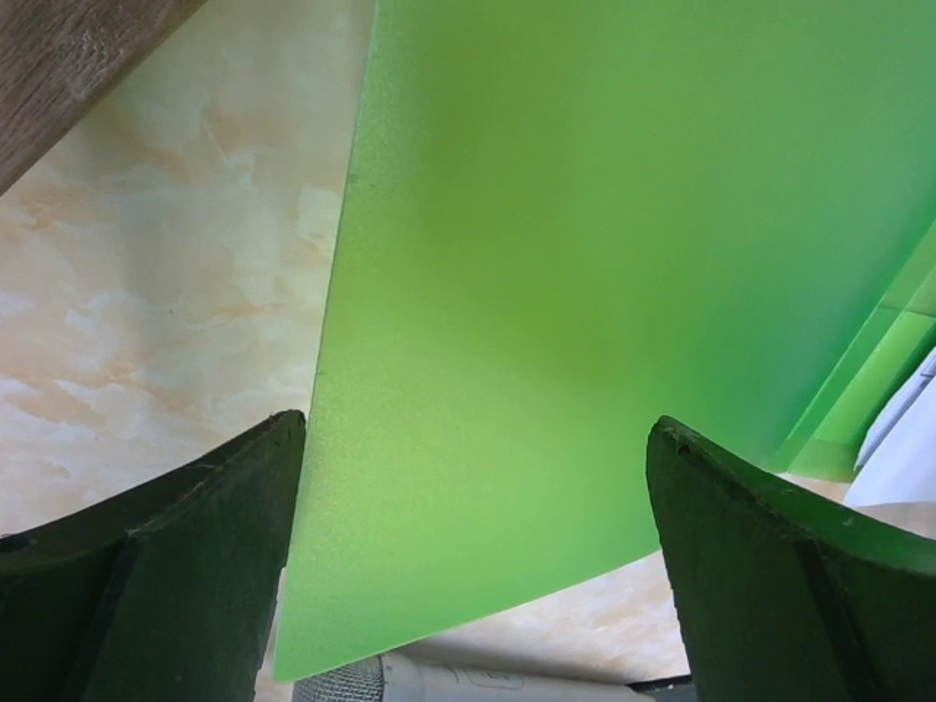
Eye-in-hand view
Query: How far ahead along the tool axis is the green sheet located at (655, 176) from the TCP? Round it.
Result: roughly 0.07 m
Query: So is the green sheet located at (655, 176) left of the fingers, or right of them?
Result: right
